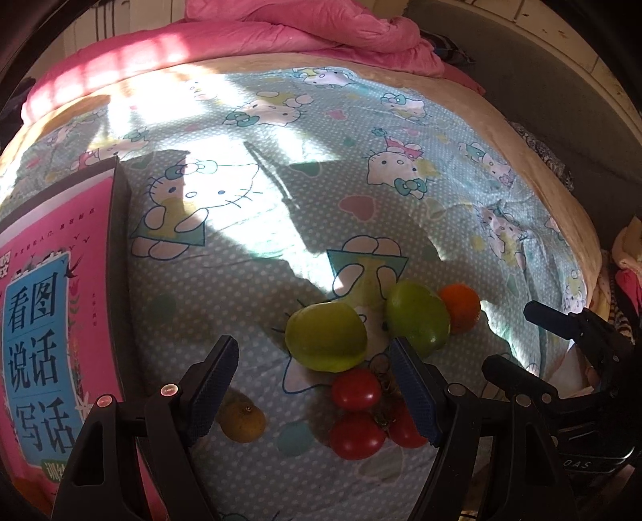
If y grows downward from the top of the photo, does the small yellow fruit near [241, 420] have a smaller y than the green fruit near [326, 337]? no
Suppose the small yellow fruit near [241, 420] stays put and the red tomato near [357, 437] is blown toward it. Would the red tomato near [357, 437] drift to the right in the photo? no
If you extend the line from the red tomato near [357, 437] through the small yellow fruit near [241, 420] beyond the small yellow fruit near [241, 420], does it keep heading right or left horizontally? left
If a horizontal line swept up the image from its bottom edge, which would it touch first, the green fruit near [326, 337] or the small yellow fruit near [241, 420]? the small yellow fruit
